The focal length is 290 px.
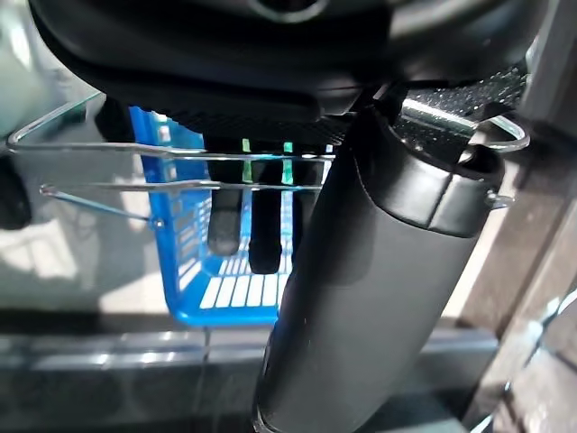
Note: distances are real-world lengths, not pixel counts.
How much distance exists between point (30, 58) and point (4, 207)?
0.246m

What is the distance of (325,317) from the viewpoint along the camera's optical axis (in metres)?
0.076

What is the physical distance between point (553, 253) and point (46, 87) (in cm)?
112.3

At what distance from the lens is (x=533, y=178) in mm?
783

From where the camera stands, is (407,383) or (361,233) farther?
(407,383)

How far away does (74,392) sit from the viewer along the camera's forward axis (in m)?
0.481

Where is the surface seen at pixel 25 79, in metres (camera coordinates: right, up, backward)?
(-0.428, 0.211, -0.458)

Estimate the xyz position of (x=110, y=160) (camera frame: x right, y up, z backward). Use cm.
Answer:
(-33.2, 9.4, -52.4)

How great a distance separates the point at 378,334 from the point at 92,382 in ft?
1.966

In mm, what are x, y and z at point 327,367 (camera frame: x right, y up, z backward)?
(9, -43, -81)

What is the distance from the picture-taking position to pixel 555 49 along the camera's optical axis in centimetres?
52.2

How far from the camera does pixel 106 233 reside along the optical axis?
55.6cm

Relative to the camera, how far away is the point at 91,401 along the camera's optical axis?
49.5 centimetres

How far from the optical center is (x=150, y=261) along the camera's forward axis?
59.5cm

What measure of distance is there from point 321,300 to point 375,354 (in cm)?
2.1

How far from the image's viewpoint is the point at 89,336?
51.4 cm

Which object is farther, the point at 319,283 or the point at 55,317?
the point at 55,317

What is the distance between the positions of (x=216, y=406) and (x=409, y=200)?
0.669 metres

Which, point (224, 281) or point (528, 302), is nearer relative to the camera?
point (224, 281)

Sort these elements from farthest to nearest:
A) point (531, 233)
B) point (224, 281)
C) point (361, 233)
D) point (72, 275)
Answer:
point (531, 233) → point (72, 275) → point (224, 281) → point (361, 233)

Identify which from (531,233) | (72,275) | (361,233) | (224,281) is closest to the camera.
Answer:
(361,233)

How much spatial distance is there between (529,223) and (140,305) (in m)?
0.980

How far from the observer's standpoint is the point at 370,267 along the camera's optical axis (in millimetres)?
69
